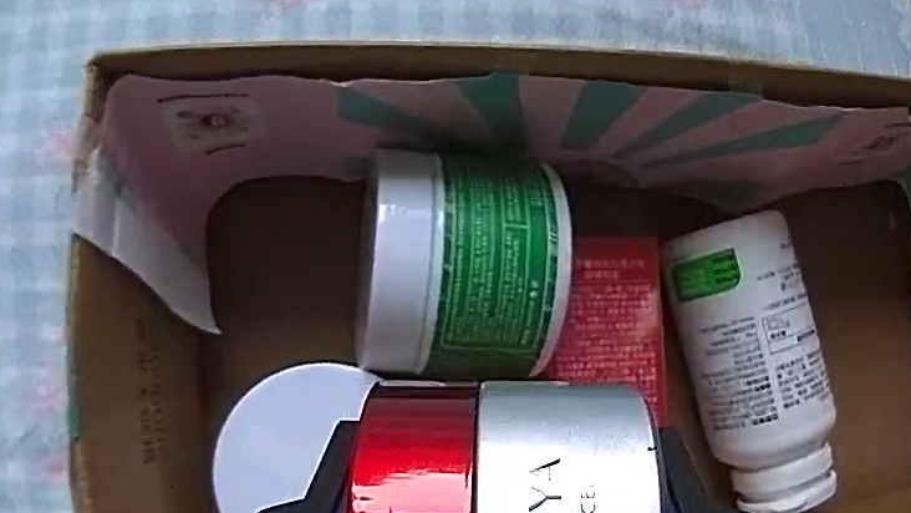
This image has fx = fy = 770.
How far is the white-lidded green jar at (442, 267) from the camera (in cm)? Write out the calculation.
Physical size: about 5.7 cm
Edge pixels: (364, 261), (568, 277)
Size in the image = sqrt((568 - 364)^2 + (277 - 261)^2) = 205 px
Depth = focal length * physical size / size in the image = 770 * 5.7 / 205 = 21.4 cm
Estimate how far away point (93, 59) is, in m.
0.167
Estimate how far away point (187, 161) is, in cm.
22.1
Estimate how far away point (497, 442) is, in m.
0.094
